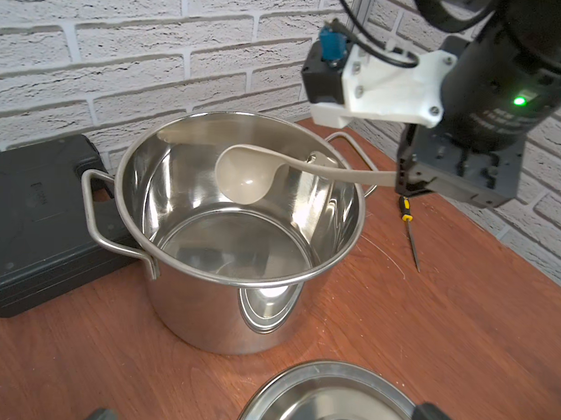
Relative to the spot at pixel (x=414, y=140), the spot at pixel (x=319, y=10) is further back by 0.480 m.
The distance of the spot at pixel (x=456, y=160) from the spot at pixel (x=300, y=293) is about 0.177 m.
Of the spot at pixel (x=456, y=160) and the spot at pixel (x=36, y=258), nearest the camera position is the spot at pixel (x=456, y=160).
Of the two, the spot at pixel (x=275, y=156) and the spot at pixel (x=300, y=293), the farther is the spot at pixel (x=275, y=156).
